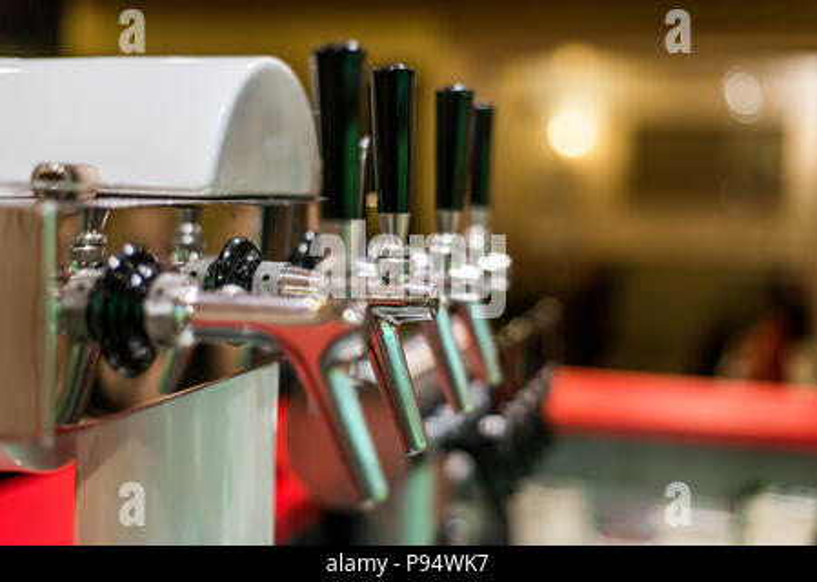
As for the surface at (148, 79) and the black tap handle at (339, 126), the farther away is the surface at (148, 79).
Comparing the surface at (330, 99) and the surface at (162, 162), the more distant object is the surface at (162, 162).
From the surface at (162, 162) to the black tap handle at (339, 126) it is 22 cm.
Going straight from the surface at (148, 79) to the surface at (40, 319) covers 25 cm.
